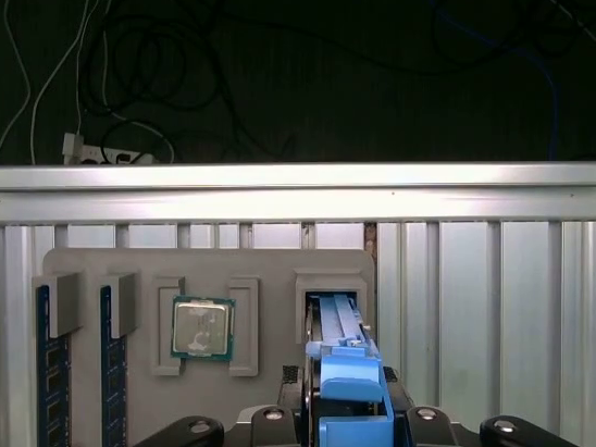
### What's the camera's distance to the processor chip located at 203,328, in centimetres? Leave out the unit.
25.5

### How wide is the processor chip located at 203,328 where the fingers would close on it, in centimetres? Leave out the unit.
3.6

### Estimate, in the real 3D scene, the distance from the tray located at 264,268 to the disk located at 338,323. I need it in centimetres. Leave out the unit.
9.8

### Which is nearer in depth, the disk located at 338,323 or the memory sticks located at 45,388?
disk

